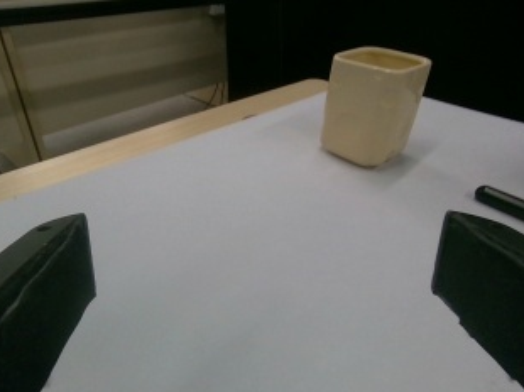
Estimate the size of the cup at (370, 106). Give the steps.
True size ≈ 13.3 cm
Opposite edges: (356, 162), (385, 49)
Apparent size = √((385 - 356)² + (162 - 49)²) = 117 px
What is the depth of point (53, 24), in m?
1.276
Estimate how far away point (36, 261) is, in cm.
7.0
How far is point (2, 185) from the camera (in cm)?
41.1
